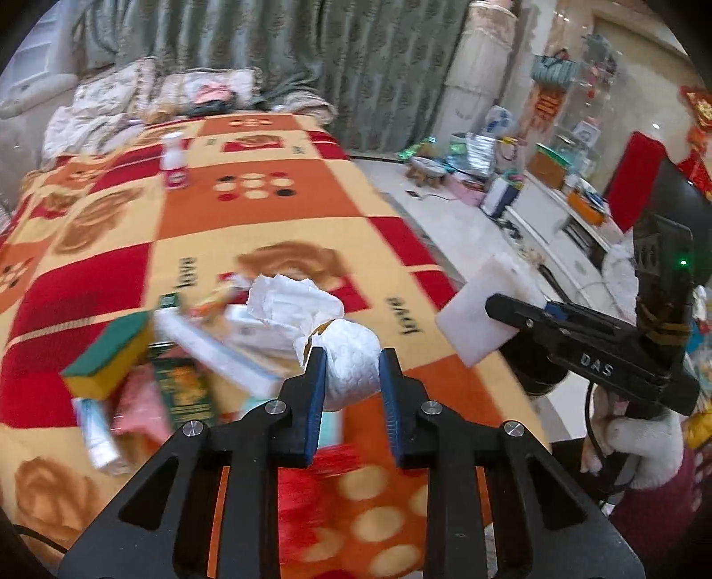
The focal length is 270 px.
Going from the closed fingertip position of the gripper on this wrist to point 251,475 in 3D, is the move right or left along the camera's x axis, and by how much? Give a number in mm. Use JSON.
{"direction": "left", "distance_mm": 23}

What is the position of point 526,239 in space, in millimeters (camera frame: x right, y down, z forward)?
(1141, -339, 1520)

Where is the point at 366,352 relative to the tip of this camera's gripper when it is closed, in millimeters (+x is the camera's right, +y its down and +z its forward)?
(7, -8, -9)

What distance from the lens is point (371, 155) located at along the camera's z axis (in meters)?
2.101

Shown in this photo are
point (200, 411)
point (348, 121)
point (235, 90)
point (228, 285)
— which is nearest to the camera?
point (200, 411)

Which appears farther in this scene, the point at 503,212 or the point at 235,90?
the point at 503,212

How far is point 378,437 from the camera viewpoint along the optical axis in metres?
0.211

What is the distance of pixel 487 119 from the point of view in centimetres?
169.8

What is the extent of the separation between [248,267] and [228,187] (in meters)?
0.217

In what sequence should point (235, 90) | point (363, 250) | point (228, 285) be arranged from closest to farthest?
1. point (228, 285)
2. point (363, 250)
3. point (235, 90)

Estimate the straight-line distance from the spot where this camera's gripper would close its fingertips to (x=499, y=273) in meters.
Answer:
0.109

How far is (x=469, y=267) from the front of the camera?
4.149ft

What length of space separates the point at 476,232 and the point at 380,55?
151.8 cm

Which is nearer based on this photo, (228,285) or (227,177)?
(228,285)

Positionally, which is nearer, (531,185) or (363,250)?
(363,250)

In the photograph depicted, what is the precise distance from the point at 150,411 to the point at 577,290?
180.9 centimetres

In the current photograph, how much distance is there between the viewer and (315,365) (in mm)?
102

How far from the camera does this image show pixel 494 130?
167.3 centimetres

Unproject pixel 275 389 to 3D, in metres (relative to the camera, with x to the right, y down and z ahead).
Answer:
(-0.057, 0.072, 0.188)

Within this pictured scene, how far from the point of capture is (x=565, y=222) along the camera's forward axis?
49.06 inches

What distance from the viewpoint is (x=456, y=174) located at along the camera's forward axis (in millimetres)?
1820

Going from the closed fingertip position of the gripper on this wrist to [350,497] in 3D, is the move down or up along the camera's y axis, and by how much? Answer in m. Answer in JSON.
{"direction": "down", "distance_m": 0.125}

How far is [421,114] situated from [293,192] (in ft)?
7.224

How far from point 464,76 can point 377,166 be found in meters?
1.104

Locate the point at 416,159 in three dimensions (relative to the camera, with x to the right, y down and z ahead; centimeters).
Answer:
(46.4, -95.9, 179.1)

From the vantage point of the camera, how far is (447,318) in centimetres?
18.3

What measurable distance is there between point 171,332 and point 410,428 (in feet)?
0.686
